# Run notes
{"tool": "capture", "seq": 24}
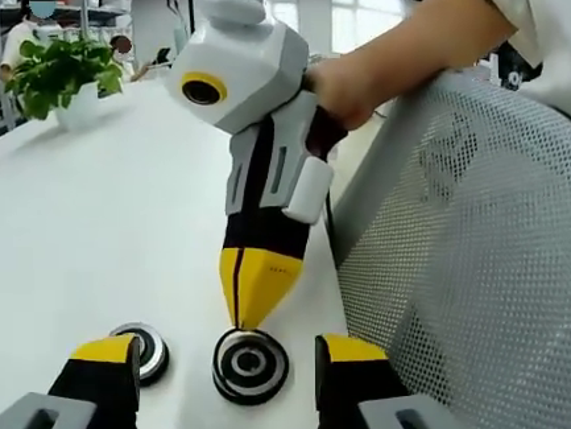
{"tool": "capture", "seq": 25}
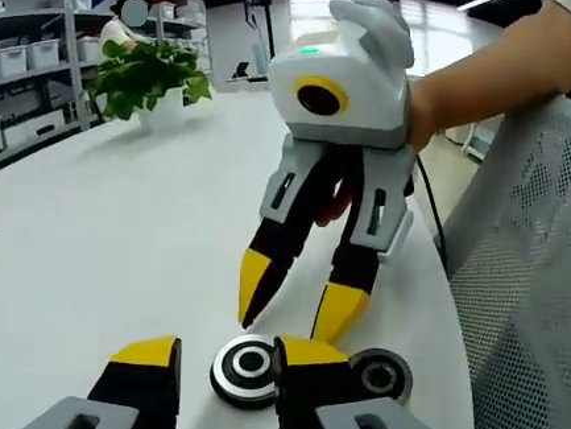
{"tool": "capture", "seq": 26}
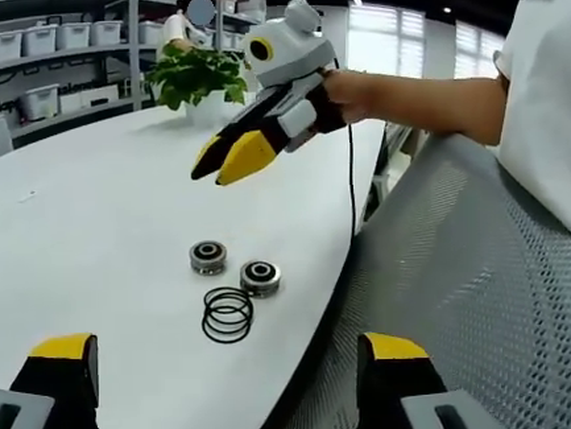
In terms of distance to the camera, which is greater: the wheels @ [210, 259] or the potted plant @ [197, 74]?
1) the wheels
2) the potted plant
2) the potted plant
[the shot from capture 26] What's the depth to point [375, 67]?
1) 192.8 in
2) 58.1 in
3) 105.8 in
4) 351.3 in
1) 192.8 in
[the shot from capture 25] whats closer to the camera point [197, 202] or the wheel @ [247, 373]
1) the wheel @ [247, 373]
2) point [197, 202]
1) the wheel @ [247, 373]
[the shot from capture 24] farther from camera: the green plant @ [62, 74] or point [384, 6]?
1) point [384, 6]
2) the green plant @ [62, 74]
1) point [384, 6]
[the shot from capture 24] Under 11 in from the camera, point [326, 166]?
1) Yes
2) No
1) Yes
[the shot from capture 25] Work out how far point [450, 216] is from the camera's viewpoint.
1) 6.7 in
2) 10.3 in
2) 10.3 in
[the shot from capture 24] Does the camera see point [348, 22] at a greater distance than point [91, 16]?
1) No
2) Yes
2) Yes
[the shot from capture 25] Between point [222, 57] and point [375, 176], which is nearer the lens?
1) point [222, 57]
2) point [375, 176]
2) point [375, 176]
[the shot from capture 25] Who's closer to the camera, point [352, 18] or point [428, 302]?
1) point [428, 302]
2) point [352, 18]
2) point [352, 18]
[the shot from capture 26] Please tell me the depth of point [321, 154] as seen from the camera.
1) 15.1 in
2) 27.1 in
2) 27.1 in
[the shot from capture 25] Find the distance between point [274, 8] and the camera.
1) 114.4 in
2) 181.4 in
2) 181.4 in
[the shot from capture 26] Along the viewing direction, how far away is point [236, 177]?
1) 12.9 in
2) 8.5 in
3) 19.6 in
2) 8.5 in
